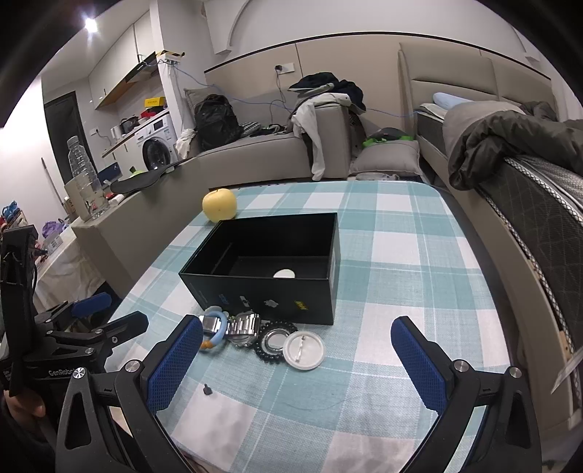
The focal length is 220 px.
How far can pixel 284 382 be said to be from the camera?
191mm

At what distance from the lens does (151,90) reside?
1792 millimetres

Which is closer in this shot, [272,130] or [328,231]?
[328,231]

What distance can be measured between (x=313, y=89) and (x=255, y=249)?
1333 mm

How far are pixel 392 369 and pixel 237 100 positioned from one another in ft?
7.06

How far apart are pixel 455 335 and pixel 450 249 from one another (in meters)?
0.15

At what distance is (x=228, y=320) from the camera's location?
0.24 metres

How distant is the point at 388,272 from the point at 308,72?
6.569 ft

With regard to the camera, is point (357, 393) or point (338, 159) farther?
point (338, 159)

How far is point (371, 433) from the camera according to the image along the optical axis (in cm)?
13.6

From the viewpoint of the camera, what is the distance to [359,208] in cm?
41.9

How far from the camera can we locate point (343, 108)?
1164mm

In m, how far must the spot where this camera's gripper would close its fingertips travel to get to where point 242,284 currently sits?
0.11

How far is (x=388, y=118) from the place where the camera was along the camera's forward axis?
154.1cm

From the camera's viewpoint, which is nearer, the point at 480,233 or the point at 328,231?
the point at 328,231

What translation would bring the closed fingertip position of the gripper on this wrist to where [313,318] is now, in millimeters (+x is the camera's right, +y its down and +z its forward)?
(15, 35, 103)

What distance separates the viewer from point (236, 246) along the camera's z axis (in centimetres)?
34.6

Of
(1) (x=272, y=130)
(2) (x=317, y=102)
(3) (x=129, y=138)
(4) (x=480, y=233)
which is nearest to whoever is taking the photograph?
(4) (x=480, y=233)

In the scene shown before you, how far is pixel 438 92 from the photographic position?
110.6cm

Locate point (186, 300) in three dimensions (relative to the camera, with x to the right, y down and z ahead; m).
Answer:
(-0.167, 0.072, 0.302)

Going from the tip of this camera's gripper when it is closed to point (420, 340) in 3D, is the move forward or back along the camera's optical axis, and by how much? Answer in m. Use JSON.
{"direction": "back", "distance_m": 0.049}

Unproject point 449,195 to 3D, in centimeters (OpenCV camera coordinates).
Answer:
(80.3, -30.4, 97.1)

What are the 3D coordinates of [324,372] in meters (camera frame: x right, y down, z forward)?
(0.025, 0.116, 0.193)

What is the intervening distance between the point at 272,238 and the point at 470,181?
2.221 ft

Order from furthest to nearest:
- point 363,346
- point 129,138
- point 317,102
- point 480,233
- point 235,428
point 129,138 → point 317,102 → point 480,233 → point 363,346 → point 235,428

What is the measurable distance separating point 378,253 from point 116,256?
1.684ft

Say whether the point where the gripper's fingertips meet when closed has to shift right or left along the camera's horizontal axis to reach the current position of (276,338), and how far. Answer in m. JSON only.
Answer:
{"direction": "left", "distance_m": 0.025}
